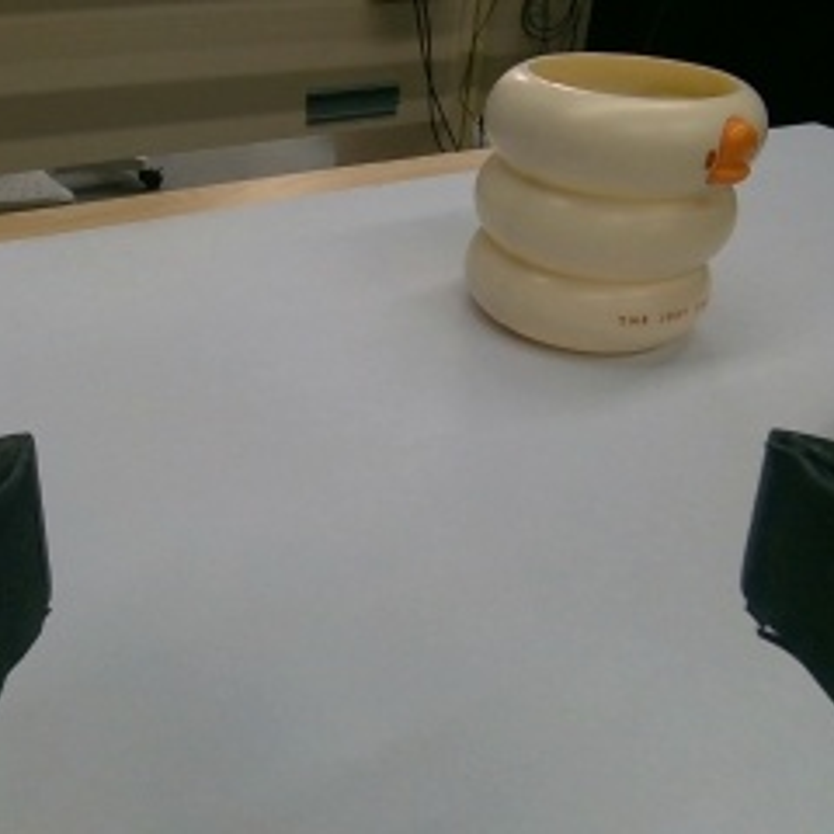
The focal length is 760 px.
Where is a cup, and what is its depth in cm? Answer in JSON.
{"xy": [606, 199], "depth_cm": 27.3}
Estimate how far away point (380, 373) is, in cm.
29.8
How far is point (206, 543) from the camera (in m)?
0.22
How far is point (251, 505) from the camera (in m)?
0.24
